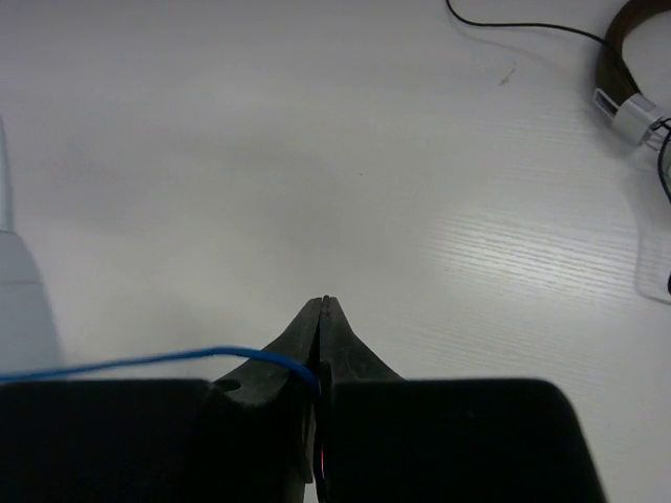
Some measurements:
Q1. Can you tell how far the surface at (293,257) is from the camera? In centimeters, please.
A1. The depth is 37.0 cm.

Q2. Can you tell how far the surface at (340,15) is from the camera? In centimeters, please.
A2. The depth is 41.1 cm.

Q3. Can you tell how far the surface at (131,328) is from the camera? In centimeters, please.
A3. The depth is 39.3 cm.

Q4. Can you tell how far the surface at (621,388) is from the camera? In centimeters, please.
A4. The depth is 29.2 cm.

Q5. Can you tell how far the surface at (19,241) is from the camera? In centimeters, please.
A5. The depth is 44.6 cm.

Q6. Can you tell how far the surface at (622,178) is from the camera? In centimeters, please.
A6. The depth is 31.9 cm.

